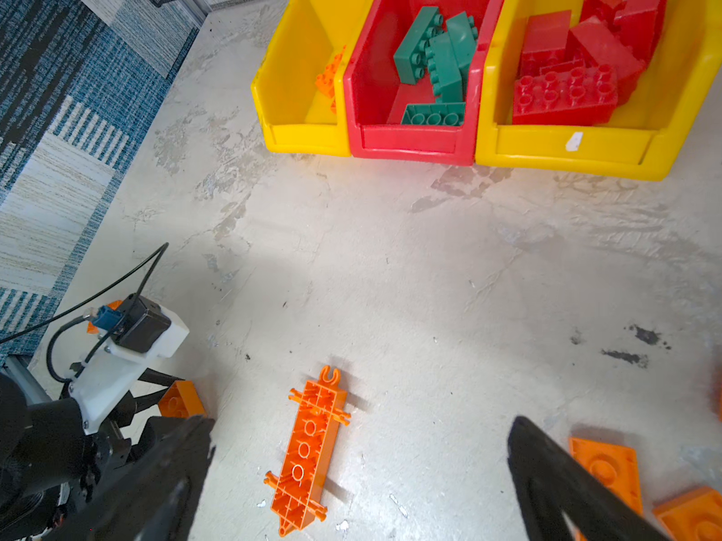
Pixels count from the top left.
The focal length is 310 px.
With y measured upward from the image's bottom edge, is the y of the long green lego at pixel x=446, y=80 less than the y of the orange brick at pixel x=699, y=515? Format: JSON
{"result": "no"}

In normalised coordinates running from -1 at the right edge to +1 at the left edge, is the yellow bin at pixel x=632, y=147's horizontal coordinate negative or positive? Format: JSON
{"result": "negative"}

Suppose the yellow bin at pixel x=632, y=147 and a cup placed at the exact middle of the image trade positions. Which way does the cup travel, left or right? Format: JSON
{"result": "right"}

A mislabeled point sits on the orange brick at pixel x=699, y=515 although it was supposed to mark the long green lego at pixel x=446, y=80. Is the mistake an offset to the left or right? Format: JSON
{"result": "right"}

If the image were cropped to keep only x < width / 2, would the orange brick at pixel x=699, y=515 be cut out? Format: JSON
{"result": "yes"}

To keep clear of the long green lego at pixel x=446, y=80, which way should the gripper head, left or right, from the camera's view? Format: JSON
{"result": "left"}

